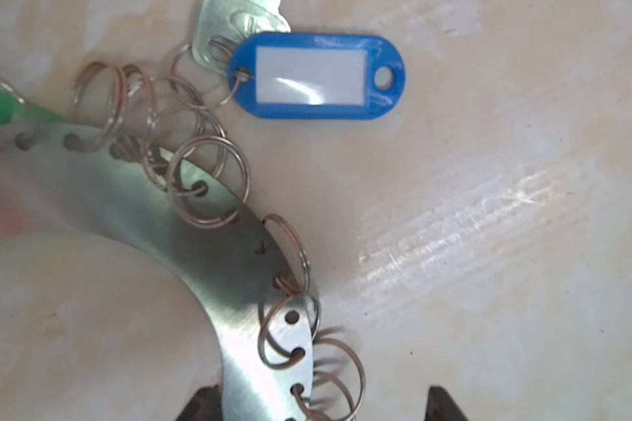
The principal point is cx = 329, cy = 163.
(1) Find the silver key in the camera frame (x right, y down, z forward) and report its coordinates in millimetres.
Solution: (-23, -37, 117)
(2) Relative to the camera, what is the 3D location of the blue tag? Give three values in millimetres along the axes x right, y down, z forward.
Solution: (-3, -22, 120)
